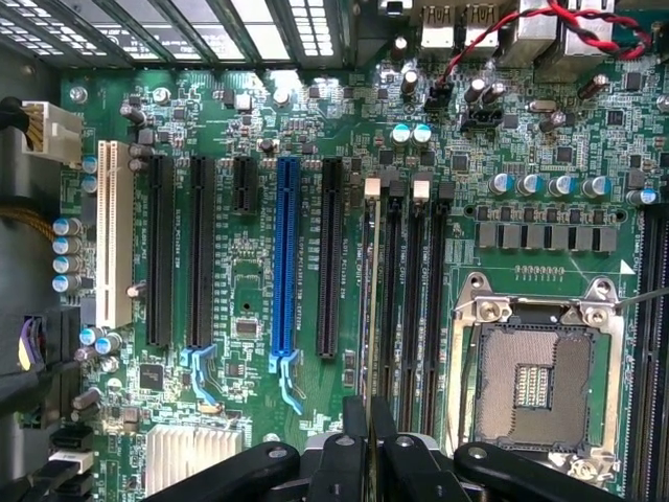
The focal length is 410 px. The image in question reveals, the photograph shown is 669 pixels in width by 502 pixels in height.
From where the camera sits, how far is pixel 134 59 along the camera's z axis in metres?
0.188

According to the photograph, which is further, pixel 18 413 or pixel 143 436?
pixel 143 436

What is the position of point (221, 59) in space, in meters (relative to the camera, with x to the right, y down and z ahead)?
(-0.052, -0.090, 0.187)

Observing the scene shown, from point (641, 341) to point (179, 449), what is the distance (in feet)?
0.722

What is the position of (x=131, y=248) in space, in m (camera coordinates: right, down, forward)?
(-0.098, -0.004, 0.197)

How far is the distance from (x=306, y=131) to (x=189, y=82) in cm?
6.2

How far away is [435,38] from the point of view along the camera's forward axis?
0.171 metres

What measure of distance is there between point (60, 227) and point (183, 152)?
2.69 inches

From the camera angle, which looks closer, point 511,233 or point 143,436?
point 511,233

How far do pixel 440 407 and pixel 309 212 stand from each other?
110mm

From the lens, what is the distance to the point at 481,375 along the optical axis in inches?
7.46

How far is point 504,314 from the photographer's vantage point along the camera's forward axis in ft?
0.611

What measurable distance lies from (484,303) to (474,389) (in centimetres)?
4.1

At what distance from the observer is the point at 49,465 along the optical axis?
7.74 inches

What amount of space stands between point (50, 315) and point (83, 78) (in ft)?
0.376

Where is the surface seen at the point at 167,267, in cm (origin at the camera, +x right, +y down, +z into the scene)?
(-8.0, 0.5, 19.7)

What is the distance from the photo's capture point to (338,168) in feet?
0.608

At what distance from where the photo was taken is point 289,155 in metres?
0.194

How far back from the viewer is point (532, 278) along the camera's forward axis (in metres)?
0.187

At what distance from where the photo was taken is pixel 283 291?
7.48 inches
